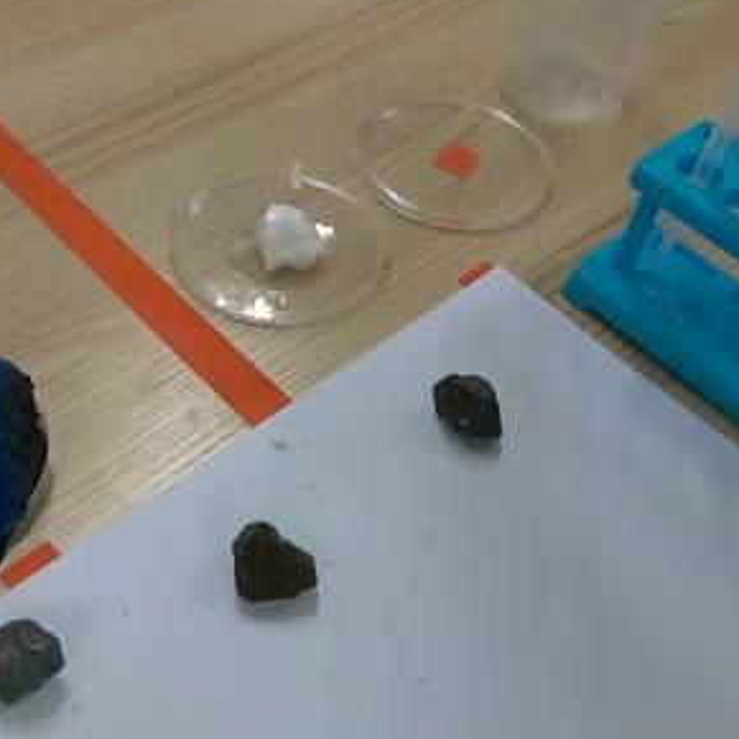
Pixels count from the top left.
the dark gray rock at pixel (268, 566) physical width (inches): 1
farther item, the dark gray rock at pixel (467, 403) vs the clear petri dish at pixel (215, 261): clear petri dish
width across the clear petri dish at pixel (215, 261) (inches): 4
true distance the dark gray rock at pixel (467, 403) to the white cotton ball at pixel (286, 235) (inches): 4
